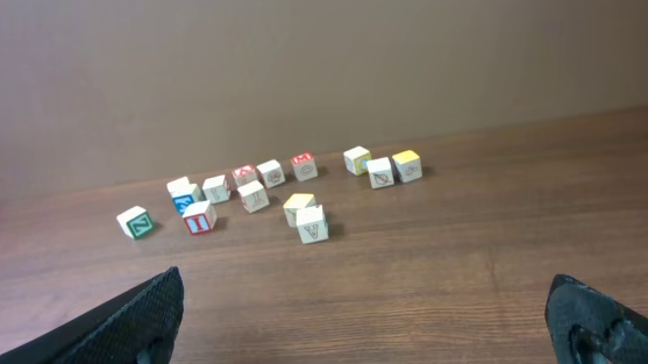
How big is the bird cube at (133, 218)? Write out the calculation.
Actual span ≈ 4.0 cm
Edge pixels: (129, 209), (142, 235)
Span in the image = √((142 - 129)² + (235 - 209)²) = 29 px
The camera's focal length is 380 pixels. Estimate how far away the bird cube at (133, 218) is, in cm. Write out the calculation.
Depth = focal length · actual span / span in the image = 380 · 4.0 / 29 = 52.4 cm
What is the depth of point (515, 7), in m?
0.536
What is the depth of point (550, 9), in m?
0.534
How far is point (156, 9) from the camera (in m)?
0.563
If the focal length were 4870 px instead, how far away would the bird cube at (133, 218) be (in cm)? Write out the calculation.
Depth = focal length · actual span / span in the image = 4870 · 4.0 / 29 = 671.7 cm
